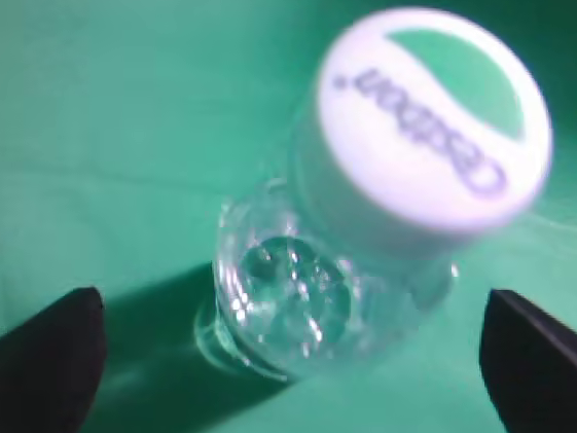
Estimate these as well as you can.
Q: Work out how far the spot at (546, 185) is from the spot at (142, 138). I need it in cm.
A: About 21.8 cm
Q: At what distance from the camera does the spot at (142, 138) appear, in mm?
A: About 263 mm
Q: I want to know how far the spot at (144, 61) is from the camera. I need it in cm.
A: About 28.1 cm
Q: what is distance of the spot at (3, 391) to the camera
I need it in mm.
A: About 80 mm
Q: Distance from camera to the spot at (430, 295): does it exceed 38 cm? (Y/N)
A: N
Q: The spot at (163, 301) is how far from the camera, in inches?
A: About 9.2 in
